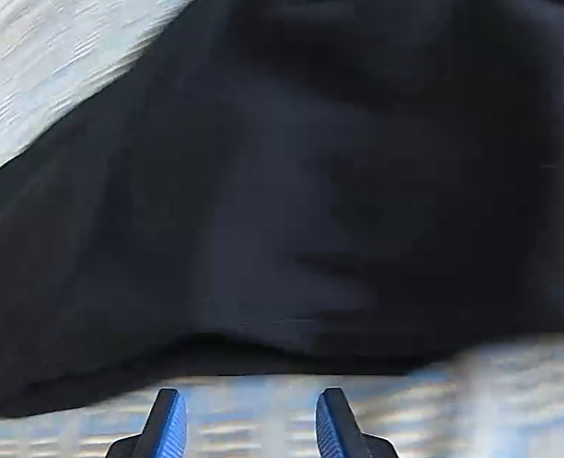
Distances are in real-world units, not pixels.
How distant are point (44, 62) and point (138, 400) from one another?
0.799 feet

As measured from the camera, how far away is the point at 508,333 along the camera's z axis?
0.370ft

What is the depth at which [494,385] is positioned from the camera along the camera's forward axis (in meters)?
0.11

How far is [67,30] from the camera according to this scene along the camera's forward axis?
27.3cm

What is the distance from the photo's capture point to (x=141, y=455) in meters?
0.08

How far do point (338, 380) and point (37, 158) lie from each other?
0.666ft

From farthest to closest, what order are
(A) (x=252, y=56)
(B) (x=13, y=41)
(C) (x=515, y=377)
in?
(B) (x=13, y=41) → (A) (x=252, y=56) → (C) (x=515, y=377)

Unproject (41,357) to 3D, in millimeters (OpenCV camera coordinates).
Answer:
(-107, 55, 173)

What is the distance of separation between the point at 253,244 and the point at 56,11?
0.29m

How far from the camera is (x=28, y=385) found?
0.563ft

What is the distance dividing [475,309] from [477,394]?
24 mm

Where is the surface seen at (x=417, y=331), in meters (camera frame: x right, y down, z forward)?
(0.039, 0.029, 0.123)

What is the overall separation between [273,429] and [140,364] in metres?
0.06

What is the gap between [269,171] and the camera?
16.1 cm

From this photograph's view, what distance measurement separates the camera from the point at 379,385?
4.82 inches

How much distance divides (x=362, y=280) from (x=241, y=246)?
0.144 feet

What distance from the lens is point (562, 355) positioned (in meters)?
0.10

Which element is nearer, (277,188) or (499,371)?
(499,371)

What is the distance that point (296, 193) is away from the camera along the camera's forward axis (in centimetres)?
15.4

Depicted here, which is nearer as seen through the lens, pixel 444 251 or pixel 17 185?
pixel 444 251

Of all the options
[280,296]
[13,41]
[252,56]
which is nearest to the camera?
[280,296]

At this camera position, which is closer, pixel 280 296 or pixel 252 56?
pixel 280 296

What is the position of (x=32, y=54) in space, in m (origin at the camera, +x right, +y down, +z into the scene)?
(-0.184, -0.137, 0.284)
